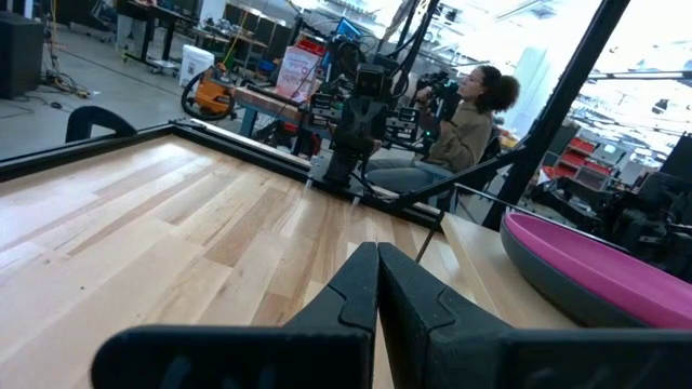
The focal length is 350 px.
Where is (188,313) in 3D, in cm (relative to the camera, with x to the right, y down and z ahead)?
(-14.8, 10.8, 32.3)

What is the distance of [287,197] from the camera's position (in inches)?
26.26

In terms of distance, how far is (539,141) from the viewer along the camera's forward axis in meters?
0.727

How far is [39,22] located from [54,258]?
388.4cm

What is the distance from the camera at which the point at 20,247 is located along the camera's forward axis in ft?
1.050

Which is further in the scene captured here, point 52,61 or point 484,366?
point 52,61

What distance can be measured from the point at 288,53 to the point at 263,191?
1.635 meters

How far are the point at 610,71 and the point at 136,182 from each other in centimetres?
526.7

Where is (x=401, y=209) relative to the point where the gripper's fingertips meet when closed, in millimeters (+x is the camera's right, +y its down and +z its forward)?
(110, 7, 678)

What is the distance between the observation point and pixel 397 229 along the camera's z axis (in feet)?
2.353

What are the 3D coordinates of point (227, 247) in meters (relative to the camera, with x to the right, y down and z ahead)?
(-0.152, 0.064, 0.442)

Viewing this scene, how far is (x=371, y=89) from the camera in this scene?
583 mm

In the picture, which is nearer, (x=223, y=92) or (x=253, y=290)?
(x=253, y=290)

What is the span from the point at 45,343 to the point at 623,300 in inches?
15.21

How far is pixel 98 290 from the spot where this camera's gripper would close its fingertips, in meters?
0.314

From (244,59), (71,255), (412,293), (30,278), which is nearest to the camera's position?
(412,293)

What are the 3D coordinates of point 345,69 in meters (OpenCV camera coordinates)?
(-0.005, -0.228, 0.625)

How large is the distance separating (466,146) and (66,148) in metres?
1.977

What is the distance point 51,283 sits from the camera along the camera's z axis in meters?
0.297

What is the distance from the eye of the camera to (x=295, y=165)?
2.648ft

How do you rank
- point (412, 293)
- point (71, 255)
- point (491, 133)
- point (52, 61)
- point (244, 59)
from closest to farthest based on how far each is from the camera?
point (412, 293) < point (71, 255) < point (491, 133) < point (52, 61) < point (244, 59)

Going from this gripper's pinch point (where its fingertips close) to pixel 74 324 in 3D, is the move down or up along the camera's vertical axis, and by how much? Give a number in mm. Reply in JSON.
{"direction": "down", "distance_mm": 81}

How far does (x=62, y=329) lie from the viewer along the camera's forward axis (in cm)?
26.4

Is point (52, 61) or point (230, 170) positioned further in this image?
point (52, 61)

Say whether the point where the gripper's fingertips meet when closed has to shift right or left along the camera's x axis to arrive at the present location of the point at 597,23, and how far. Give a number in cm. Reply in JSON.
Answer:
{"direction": "right", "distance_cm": 47.2}

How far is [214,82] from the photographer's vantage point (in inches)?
170.56

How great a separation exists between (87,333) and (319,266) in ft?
0.886
